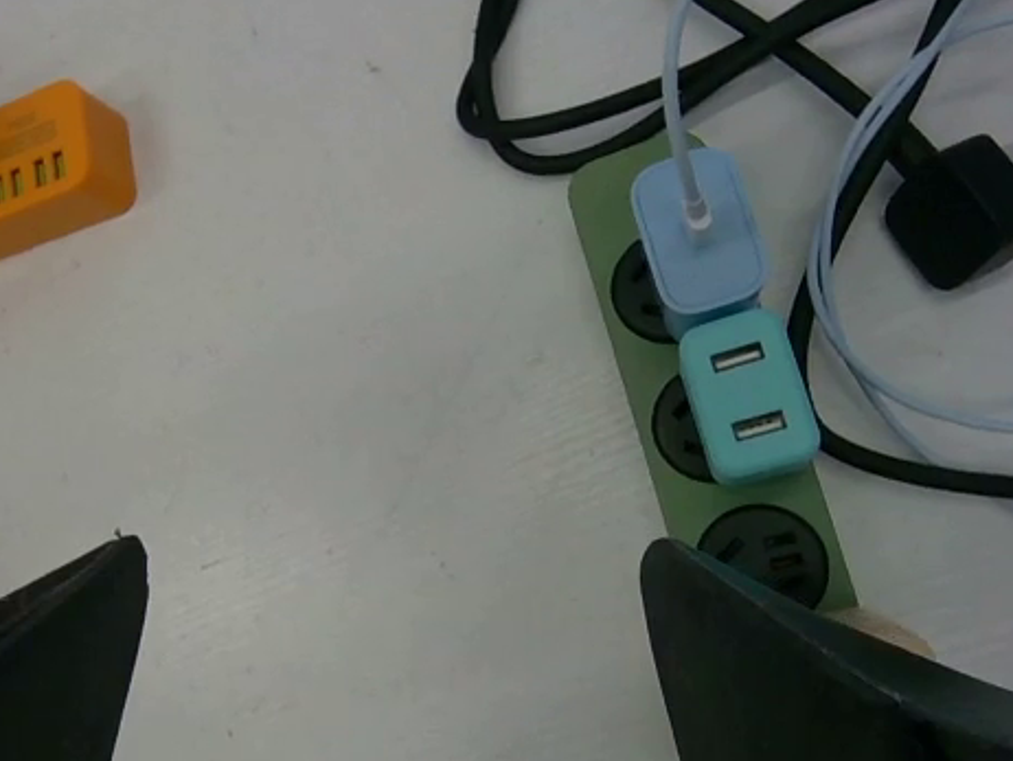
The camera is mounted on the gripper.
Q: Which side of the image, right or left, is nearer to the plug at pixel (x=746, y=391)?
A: right
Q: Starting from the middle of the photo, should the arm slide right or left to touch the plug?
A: right
